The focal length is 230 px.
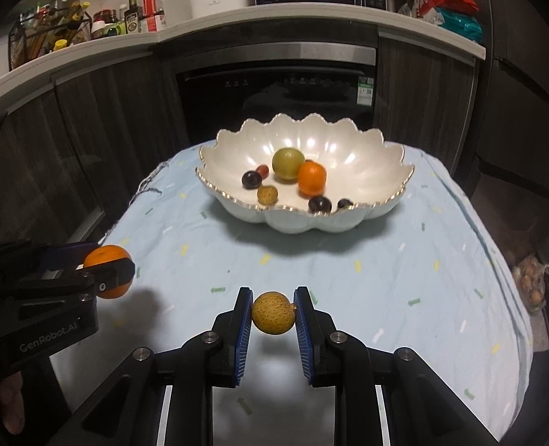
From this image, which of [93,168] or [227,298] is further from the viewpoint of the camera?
[93,168]

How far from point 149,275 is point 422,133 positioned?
0.727 meters

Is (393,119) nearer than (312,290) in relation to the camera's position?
No

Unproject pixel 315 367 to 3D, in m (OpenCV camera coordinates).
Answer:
(0.013, 0.045, 0.060)

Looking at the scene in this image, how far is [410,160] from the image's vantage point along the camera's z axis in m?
0.370

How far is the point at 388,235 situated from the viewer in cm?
24.3

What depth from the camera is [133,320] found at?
0.576ft

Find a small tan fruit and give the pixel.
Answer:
[273,312]

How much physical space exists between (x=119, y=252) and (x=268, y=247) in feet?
0.488

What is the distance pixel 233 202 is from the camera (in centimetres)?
20.3

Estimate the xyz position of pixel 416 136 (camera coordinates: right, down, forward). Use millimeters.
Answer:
(419, -260, 546)

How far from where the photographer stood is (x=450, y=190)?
29.2cm

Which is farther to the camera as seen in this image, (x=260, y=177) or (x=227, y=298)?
(x=260, y=177)

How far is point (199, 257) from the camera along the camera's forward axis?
0.236 metres

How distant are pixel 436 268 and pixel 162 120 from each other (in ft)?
2.491

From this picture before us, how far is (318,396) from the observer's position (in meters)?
0.127

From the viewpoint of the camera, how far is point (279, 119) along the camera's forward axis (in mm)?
380

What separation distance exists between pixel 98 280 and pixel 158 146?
635mm
